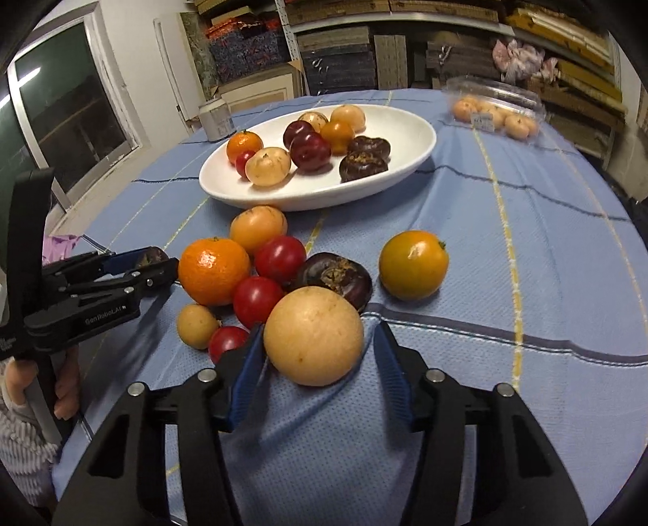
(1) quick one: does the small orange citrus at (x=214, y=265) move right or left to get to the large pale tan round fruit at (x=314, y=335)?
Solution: Right
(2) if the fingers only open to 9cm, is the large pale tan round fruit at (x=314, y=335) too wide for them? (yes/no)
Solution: No
